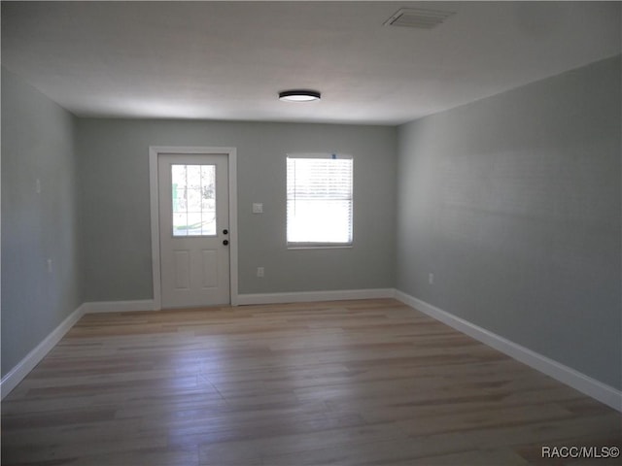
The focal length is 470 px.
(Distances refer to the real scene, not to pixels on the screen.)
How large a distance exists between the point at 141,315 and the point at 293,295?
6.15 ft

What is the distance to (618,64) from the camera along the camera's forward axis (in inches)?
120

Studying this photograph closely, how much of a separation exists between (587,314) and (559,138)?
1.32 meters

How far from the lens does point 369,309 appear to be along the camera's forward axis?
19.0ft

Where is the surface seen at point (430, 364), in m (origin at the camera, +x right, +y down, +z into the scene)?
(1.00, 1.10, 3.92)

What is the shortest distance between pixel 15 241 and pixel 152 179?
232 cm

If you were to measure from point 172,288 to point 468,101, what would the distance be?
4.05 meters

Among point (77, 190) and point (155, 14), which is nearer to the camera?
point (155, 14)

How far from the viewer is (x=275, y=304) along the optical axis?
6.03m

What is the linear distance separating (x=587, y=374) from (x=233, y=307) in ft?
12.9

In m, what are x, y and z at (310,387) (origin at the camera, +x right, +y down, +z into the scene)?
(0.00, 1.14, 3.43)

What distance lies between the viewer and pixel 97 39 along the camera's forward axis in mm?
2695

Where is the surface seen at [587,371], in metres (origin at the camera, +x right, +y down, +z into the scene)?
(1.97, 0.99, 3.34)

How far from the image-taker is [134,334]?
4.78 metres

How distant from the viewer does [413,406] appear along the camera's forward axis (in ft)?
10.3

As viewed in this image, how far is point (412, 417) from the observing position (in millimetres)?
2979

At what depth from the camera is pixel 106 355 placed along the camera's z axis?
414 centimetres

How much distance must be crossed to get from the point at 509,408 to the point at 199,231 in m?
4.08

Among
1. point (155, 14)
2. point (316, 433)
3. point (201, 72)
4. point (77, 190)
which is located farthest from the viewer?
point (77, 190)

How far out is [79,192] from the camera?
17.9ft

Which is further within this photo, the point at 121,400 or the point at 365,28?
the point at 121,400

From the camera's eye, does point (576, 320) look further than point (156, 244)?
No

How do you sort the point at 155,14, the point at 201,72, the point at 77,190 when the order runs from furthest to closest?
1. the point at 77,190
2. the point at 201,72
3. the point at 155,14
